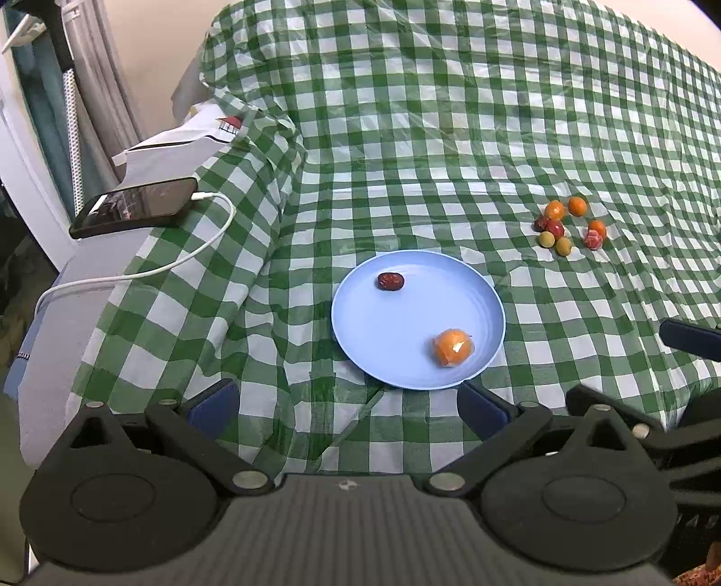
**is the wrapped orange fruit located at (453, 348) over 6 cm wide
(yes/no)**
no

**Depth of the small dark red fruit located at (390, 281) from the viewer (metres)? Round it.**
0.41 m

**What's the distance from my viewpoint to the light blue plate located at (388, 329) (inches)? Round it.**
15 in

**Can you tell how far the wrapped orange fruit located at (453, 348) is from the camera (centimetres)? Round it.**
32 cm

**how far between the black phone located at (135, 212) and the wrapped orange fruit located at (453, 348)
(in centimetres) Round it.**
36 cm

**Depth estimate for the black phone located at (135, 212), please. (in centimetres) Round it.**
29 cm

